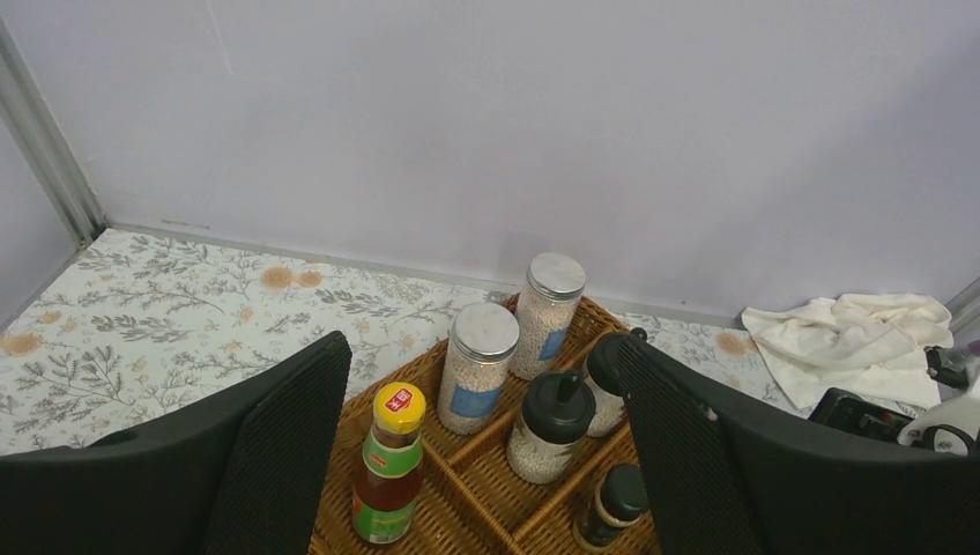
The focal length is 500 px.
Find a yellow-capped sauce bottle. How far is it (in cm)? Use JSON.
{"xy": [391, 480], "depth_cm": 34.3}
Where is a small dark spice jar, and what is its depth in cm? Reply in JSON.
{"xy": [615, 508], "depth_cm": 39.1}
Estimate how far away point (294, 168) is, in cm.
59.6
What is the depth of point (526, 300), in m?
0.50
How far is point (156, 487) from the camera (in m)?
0.06
